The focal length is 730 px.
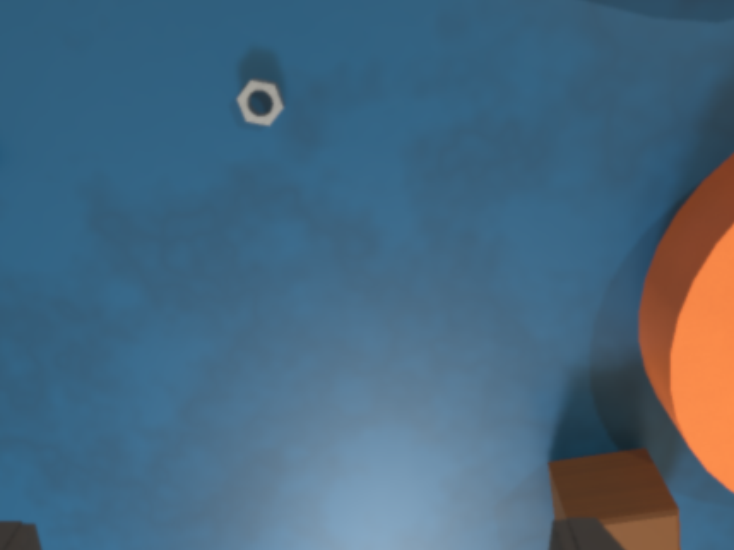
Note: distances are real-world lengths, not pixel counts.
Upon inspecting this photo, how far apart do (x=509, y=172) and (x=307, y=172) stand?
5.1cm

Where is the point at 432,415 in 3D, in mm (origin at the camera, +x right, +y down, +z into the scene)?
(19, 41, 212)

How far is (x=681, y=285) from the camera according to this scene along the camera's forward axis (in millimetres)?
173

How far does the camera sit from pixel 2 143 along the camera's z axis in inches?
7.25

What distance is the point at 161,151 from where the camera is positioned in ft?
0.603

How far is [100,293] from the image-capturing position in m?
0.199

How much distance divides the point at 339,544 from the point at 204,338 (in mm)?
83

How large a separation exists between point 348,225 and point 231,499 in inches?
3.85

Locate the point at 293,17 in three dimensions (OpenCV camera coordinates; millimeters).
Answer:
(-17, -60, 171)

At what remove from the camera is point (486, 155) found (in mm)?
182

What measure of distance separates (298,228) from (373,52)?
48 mm

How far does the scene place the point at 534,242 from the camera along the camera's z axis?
19.1cm

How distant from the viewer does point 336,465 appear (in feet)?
0.720

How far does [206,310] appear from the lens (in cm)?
20.1
